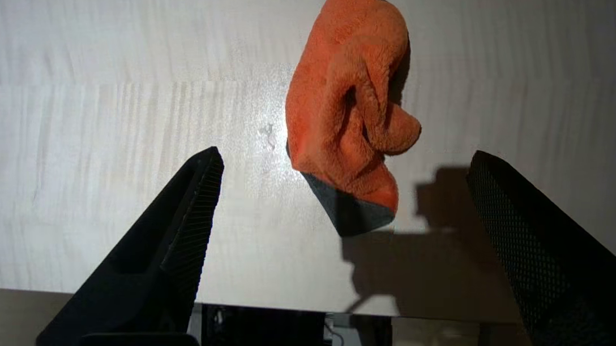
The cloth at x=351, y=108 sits 251 mm from the camera.
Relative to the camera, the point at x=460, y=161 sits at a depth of 299 mm.
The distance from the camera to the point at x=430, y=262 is 304 mm.
